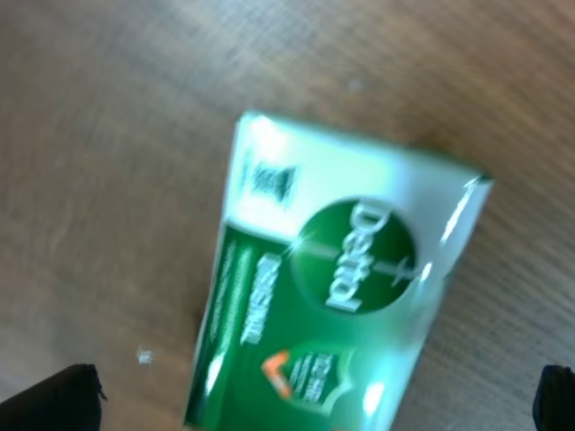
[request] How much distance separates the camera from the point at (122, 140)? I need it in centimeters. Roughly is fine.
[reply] ~13 cm
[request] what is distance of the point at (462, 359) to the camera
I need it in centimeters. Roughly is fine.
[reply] ~14 cm
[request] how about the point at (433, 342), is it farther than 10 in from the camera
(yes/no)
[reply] no
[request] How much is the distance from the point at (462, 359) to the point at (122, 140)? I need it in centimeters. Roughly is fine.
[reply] ~12 cm
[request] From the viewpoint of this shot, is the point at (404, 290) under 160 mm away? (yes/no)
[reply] yes
